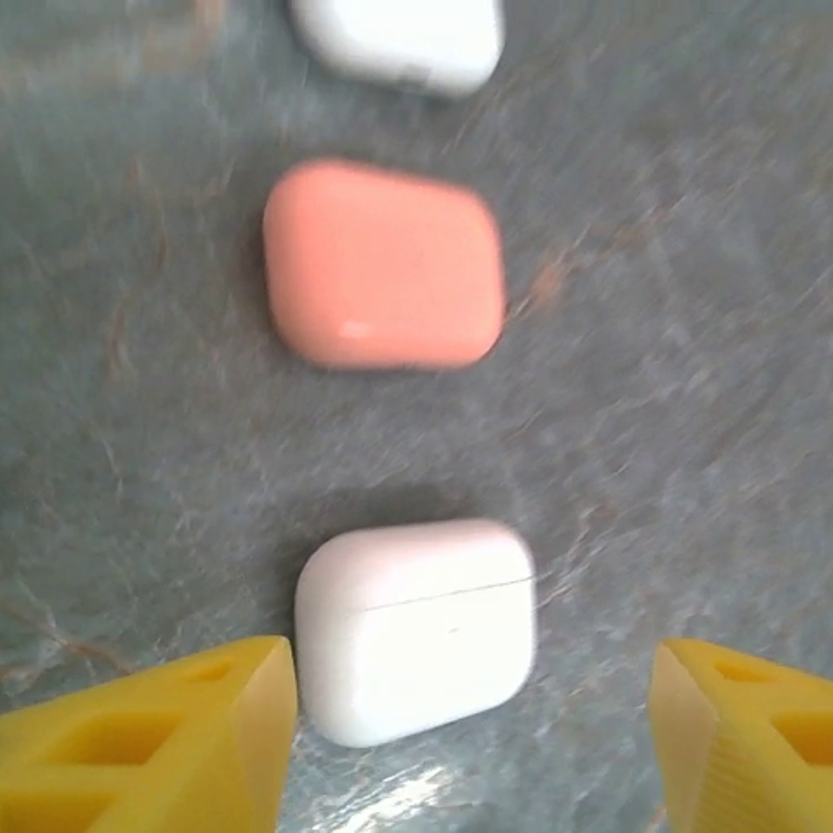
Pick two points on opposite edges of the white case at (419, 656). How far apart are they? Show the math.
True size: about 4.3 cm
Edges: (406, 527), (427, 729)
Apparent size = sqrt((427 - 406)^2 + (729 - 527)^2) = 203 px
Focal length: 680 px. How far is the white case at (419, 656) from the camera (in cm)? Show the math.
Distance from the camera = focal length * true size / apparent size = 680 * 4.3 / 203 = 14.4 cm
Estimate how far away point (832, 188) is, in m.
0.352
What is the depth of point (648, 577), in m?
0.224
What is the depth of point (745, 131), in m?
0.301
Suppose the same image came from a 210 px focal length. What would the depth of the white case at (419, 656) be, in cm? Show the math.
Distance from the camera = focal length * true size / apparent size = 210 * 4.3 / 203 = 4.4 cm
